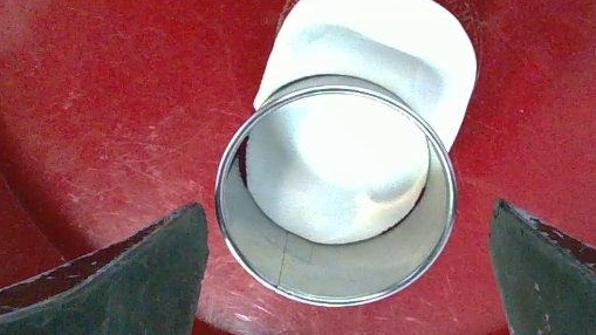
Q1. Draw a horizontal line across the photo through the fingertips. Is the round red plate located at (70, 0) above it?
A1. Yes.

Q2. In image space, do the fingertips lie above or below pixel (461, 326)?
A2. Above.

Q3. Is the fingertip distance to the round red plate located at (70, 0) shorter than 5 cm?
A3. No.

